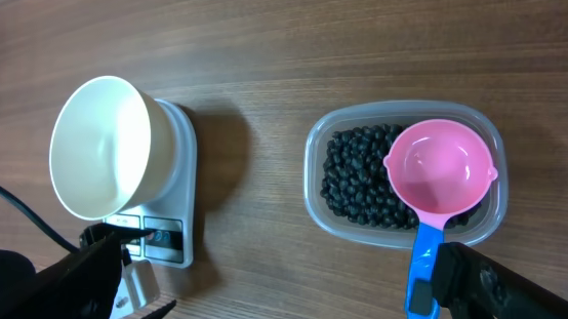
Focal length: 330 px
<question>Splitting the photo into two halves along a vertical line through the gripper, is the pink scoop @ [437, 161] missing from the left or right part?</question>
<answer>Left.</answer>
<question>Suppose the photo fades out column by column, beginning on the right. Is the blue handle @ [431, 235] gone before the middle of the picture?</question>
<answer>Yes.</answer>
